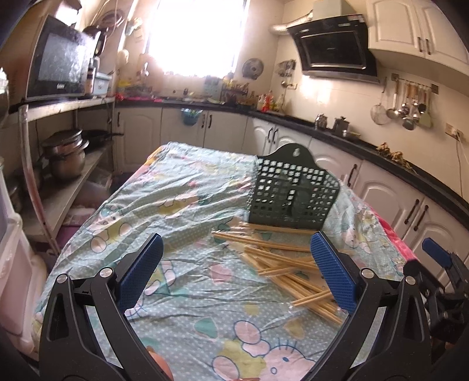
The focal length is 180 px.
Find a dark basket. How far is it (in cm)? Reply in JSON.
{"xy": [293, 193], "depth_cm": 33.2}
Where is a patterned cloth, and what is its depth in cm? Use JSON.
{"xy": [217, 320], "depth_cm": 16.9}
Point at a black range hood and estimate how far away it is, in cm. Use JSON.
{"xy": [328, 45], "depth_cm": 106.2}
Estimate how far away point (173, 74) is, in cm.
170.3
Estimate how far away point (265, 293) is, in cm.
21.4
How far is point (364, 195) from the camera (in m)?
0.75
